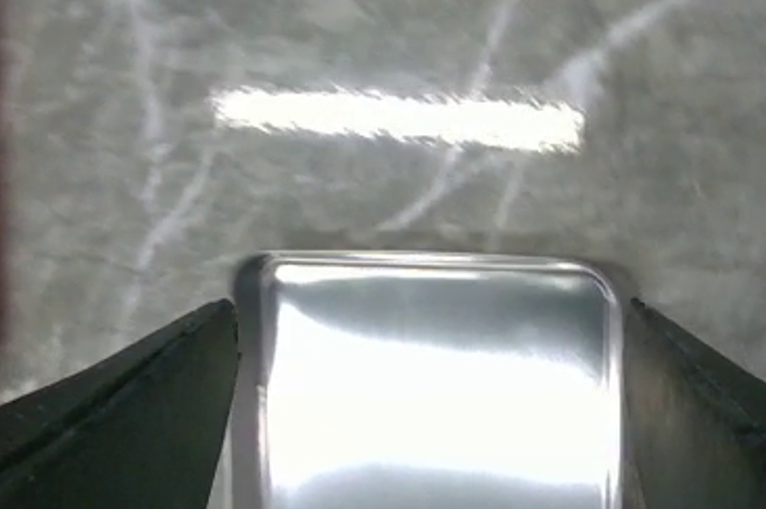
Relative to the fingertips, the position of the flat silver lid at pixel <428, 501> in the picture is lower.
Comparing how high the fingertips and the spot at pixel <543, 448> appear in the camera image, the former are higher.
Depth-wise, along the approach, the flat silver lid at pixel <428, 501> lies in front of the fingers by 1 cm.
